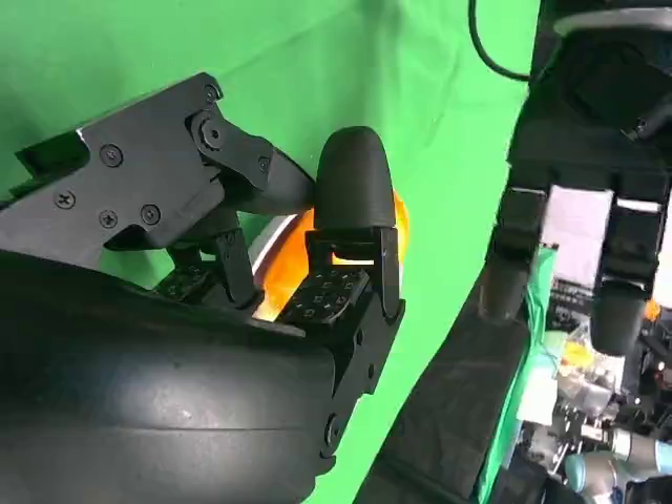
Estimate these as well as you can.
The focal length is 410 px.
**Question:** The point at (576, 64) — depth (centimeters)? Tell me briefly.
**Answer:** Approximately 17.5 cm.

**Question:** Give me the range from the camera to the point at (245, 103). Measure in centimeters. Tell me briefly.
**Answer:** Roughly 20.0 cm.

**Question:** i need the depth for the point at (161, 61)
Measure in centimeters. Tell me briefly.
**Answer:** Around 16.2 cm.

**Question:** Estimate how far from the lens the point at (653, 119) is. Measure in centimeters. Tell me briefly.
**Answer:** Looks like 15.8 cm.

**Question:** Along the viewing direction, how far away is the point at (641, 59) (centimeters)? Answer in a sentence.
**Answer:** It's 16.1 cm away.

